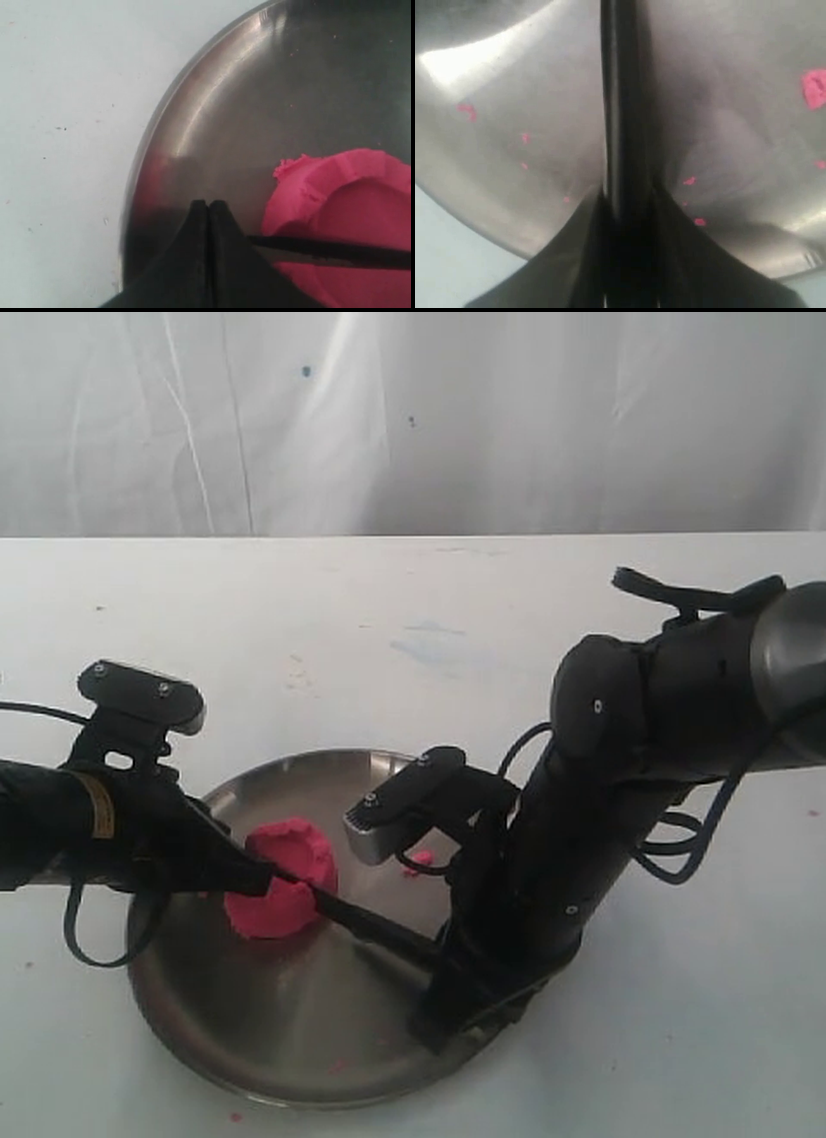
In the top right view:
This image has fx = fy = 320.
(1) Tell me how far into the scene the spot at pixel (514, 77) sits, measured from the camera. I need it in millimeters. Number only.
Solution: 125
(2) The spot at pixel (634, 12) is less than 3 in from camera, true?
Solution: no
